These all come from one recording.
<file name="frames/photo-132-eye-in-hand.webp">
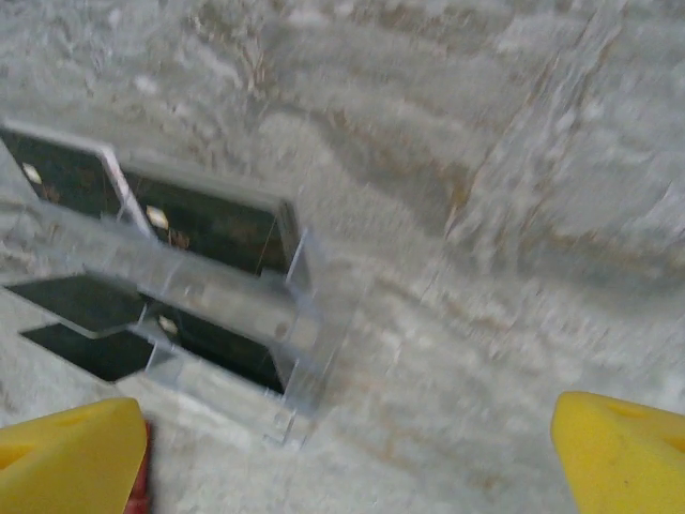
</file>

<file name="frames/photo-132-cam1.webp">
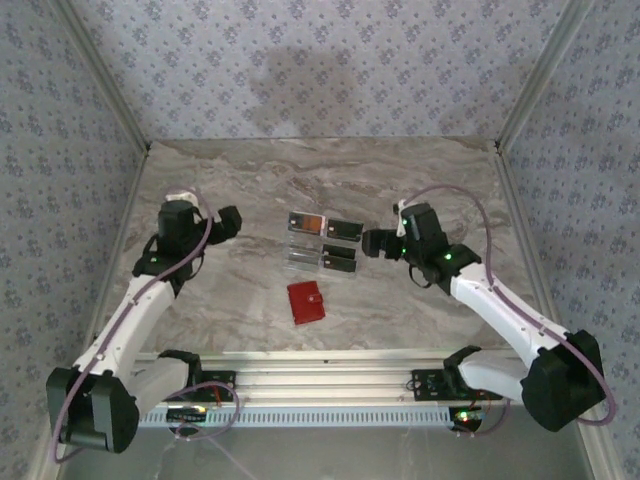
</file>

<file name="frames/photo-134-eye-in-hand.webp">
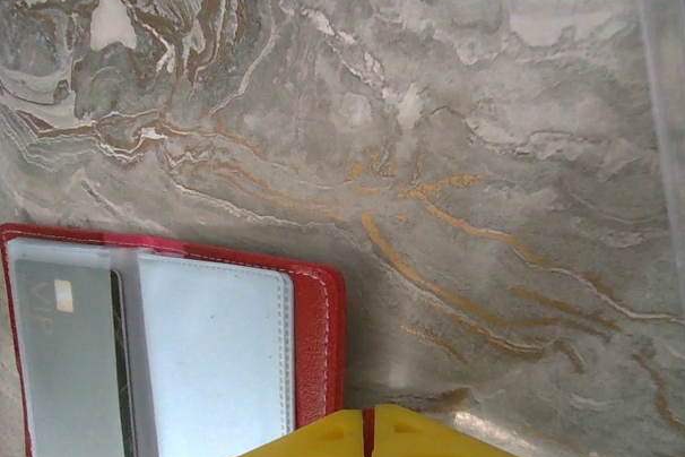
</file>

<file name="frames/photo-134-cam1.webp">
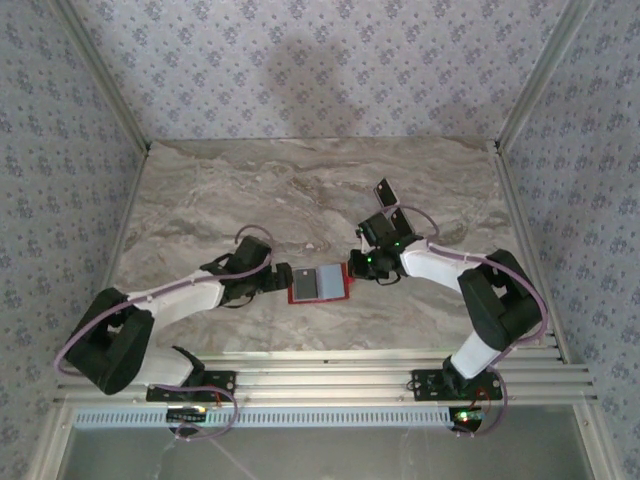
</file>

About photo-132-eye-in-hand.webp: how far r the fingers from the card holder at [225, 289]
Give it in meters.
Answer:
0.209 meters
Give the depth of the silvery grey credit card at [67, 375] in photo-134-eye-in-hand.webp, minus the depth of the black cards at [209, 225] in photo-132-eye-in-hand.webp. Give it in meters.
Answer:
-0.028 meters
